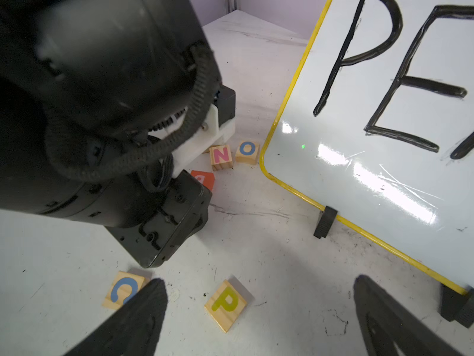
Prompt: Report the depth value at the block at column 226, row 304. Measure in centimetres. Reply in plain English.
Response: The camera is separated from the block at column 226, row 304 by 18.9 cm.

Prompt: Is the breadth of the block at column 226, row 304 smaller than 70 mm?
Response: yes

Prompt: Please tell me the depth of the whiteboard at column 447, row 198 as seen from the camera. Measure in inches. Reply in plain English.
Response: The whiteboard at column 447, row 198 is at a depth of 7.4 in.

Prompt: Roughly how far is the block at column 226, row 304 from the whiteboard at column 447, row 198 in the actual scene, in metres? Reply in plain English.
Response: In the real scene, the block at column 226, row 304 and the whiteboard at column 447, row 198 are separated by 0.230 m, point to point.

